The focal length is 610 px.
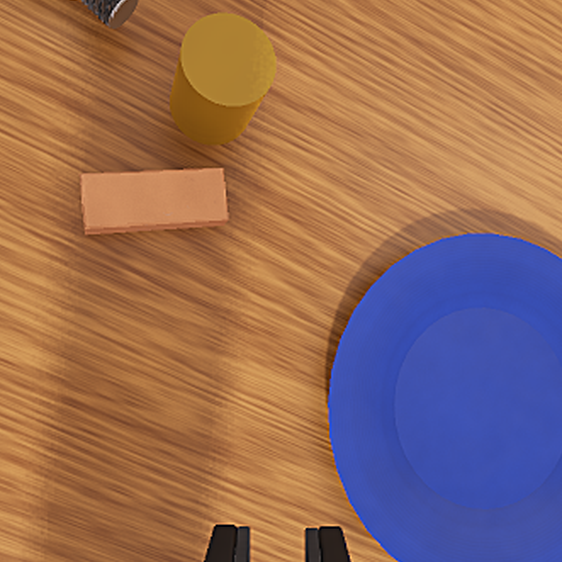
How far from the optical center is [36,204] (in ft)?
1.161

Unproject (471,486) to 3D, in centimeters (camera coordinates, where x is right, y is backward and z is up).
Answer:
(12.4, -40.4, -13.5)

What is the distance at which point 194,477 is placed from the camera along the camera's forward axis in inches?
14.20

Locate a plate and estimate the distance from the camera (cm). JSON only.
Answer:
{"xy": [484, 413], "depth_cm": 41.2}

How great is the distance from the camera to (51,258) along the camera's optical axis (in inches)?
13.89

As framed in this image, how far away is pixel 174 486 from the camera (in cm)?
35.7

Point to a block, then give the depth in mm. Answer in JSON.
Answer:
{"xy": [153, 201], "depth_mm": 353}

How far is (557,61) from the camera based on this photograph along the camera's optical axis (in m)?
0.466

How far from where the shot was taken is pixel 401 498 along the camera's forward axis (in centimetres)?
38.3

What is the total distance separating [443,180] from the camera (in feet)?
1.406

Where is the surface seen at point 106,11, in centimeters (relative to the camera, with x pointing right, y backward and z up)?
(-9.9, -34.4, 15.3)

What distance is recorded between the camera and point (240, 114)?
341 mm

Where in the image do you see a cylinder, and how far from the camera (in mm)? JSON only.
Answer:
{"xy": [221, 77], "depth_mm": 326}
